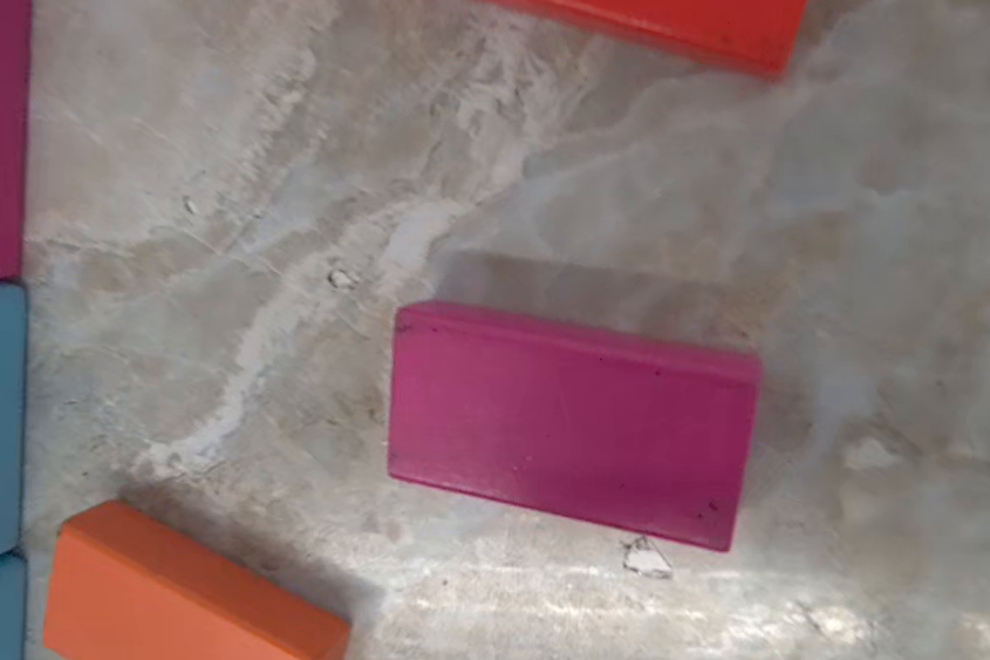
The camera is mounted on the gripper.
Say which is more distant from the camera: the orange block at (x=169, y=621) or the pink block at (x=575, y=421).
the orange block
How wide is the pink block at (x=575, y=421) from the gripper's point of view? No need to be exact. Say it as you would aloud.
three centimetres
I'm wondering how far the pink block at (x=575, y=421) is from the orange block at (x=169, y=621). No need to be exact. Say it as you would aloud.
ten centimetres
